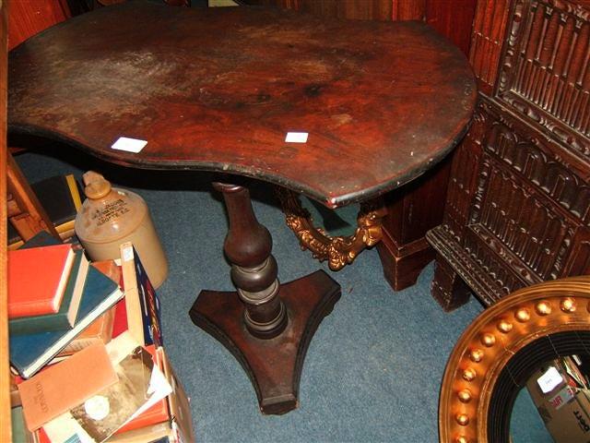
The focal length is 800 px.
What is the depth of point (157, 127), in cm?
142.2
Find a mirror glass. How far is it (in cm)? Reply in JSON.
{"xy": [332, 217], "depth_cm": 208.9}
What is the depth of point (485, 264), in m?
1.806
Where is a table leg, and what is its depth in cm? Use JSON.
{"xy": [264, 308], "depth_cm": 188.0}
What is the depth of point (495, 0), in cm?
147.6
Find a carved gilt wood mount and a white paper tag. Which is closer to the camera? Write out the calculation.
Carved gilt wood mount: pixel (327, 242), depth ≈ 212.9 cm
White paper tag: pixel (129, 144), depth ≈ 139.9 cm
Compare the depths: 139.9 < 212.9
Closer to the camera: white paper tag
